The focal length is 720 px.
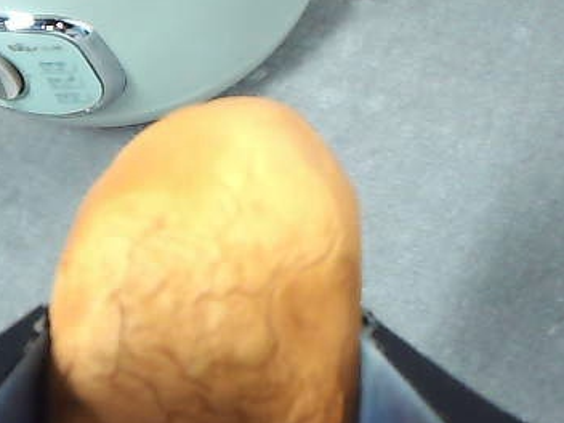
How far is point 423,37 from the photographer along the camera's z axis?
42.0 centimetres

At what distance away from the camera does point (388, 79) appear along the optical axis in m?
0.411

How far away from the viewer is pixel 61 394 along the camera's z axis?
0.102m

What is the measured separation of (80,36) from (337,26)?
0.171 metres

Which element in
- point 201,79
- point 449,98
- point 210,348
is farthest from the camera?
point 449,98

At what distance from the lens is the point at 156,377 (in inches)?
3.77

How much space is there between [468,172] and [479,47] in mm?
79

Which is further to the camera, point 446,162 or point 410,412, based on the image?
point 446,162

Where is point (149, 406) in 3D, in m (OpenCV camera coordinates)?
(-0.018, 0.026, 0.096)

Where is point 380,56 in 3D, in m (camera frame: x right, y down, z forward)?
(0.056, -0.089, 0.418)

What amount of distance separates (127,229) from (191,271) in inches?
0.45

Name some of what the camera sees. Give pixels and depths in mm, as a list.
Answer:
- pot [164,26]: 329 mm
- orange-brown potato [204,282]: 97 mm

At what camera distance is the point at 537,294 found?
1.169 feet

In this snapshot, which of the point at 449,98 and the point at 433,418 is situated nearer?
the point at 433,418

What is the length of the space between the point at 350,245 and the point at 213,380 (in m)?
0.030

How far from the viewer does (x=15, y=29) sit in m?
0.310

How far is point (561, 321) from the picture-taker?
35.0cm

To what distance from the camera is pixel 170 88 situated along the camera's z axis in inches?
14.55
